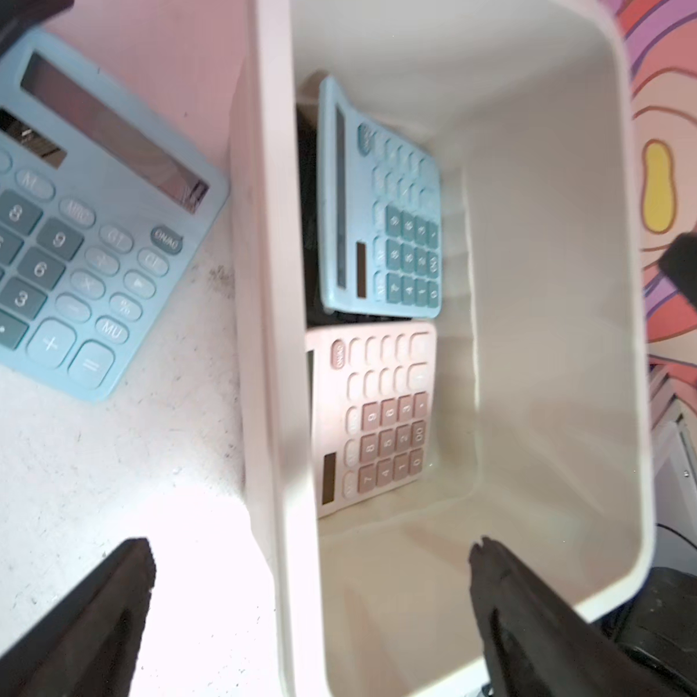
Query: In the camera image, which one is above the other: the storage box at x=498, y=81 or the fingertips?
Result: The storage box at x=498, y=81
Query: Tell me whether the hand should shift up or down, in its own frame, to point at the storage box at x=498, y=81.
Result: up
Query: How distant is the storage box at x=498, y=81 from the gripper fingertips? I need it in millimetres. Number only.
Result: 288
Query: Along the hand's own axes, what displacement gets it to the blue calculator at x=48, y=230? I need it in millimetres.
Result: 132 to the left, then 46 up, then 140 forward
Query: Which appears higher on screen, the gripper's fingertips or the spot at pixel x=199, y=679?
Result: The gripper's fingertips
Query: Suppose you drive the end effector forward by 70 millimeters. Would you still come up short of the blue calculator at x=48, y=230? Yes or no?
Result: Yes
